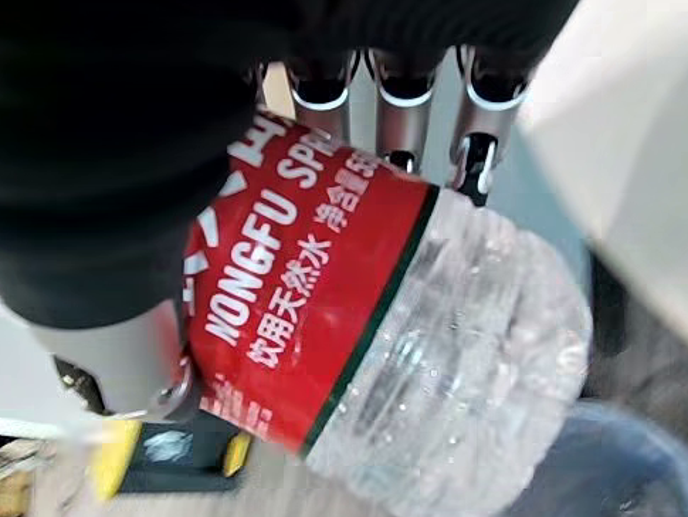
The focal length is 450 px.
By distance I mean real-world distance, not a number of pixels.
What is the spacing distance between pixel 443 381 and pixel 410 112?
0.071m

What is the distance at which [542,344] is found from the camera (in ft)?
0.303

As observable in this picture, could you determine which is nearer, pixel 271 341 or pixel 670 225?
pixel 271 341

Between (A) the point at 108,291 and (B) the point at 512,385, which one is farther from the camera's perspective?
(B) the point at 512,385

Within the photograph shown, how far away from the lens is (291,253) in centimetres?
8.4

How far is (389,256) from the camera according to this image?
0.085m

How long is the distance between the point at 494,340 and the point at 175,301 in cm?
6.1

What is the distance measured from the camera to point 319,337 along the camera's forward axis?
84 mm

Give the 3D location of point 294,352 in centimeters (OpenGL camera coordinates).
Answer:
(-1.0, -1.9, -8.6)

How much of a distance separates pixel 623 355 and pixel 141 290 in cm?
69.0

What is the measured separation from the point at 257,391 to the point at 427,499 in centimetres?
4.3

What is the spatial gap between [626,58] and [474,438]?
0.146m

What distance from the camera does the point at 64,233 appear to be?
1.97 inches

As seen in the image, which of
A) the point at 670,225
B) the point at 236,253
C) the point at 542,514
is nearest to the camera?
the point at 236,253

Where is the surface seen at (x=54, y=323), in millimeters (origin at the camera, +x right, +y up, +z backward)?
(-43, -10, -63)

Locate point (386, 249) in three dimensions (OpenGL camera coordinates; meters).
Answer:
(0.008, 0.002, -0.086)

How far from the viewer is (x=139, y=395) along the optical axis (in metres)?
0.081

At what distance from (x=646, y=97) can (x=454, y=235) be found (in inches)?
4.38

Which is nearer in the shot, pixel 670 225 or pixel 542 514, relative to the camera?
pixel 670 225

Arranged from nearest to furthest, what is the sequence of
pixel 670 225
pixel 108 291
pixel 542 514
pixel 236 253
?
pixel 108 291, pixel 236 253, pixel 670 225, pixel 542 514

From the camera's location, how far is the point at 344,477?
93mm

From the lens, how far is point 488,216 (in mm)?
97

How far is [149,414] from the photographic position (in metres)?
0.086
